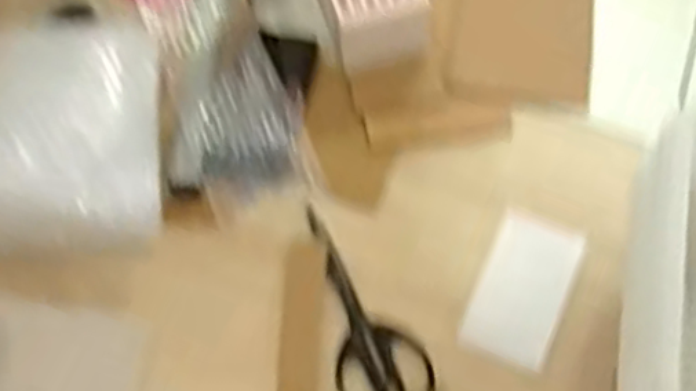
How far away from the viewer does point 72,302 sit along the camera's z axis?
30.59 inches

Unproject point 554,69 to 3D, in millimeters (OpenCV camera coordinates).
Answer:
(206, -126, 861)

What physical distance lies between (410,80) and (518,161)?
132 millimetres

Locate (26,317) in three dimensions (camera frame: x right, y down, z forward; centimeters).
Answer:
(-27.3, 10.3, 77.6)

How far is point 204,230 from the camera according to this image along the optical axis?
0.795m

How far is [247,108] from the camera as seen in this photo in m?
0.834

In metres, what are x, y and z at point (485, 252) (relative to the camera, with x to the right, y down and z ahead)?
(0.123, 0.051, 0.784)

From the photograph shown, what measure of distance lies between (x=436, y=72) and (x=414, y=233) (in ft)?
0.556

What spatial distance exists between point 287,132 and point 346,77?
8.2cm

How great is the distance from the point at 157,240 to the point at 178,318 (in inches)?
2.81

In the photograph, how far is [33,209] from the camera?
29.97 inches

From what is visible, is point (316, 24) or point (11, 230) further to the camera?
point (316, 24)

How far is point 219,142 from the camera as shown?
0.819m

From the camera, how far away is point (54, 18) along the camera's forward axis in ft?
2.875

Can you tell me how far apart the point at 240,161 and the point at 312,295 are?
0.143 metres

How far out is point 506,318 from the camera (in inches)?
29.80

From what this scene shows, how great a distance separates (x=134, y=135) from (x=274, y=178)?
0.130 meters

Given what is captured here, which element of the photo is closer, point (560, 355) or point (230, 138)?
point (560, 355)

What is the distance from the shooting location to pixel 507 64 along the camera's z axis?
862 millimetres

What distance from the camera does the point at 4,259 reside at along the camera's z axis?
0.775 metres
